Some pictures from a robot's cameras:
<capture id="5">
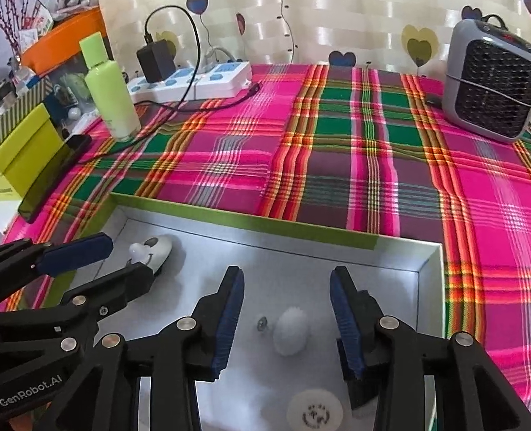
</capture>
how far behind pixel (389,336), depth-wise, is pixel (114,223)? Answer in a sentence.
That's about 12.7 cm.
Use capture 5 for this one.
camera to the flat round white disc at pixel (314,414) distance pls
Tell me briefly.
Maybe 9.3 cm.
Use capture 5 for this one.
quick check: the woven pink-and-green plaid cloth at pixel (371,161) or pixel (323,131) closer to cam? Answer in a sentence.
That's the woven pink-and-green plaid cloth at pixel (371,161).
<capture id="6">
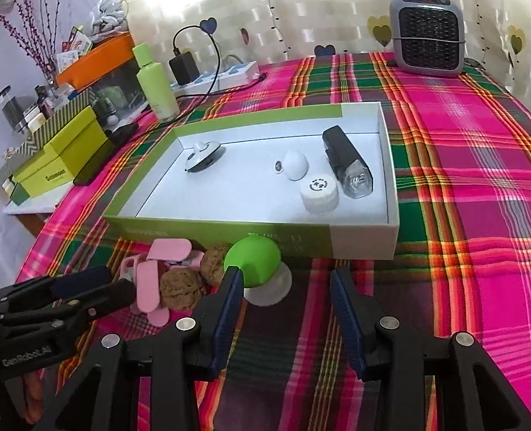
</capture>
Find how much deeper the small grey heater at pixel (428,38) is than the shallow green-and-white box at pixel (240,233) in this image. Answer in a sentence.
The gap is 9.6 cm.
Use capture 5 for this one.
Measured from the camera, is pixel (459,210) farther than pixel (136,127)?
no
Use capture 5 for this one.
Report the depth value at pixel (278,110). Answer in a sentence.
It's about 28.1 cm away.
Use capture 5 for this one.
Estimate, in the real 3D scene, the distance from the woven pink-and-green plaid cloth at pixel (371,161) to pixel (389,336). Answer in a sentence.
My estimate is 17.2 cm.
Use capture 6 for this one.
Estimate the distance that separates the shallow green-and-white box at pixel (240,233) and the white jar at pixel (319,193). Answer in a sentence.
The distance is about 6.0 cm.
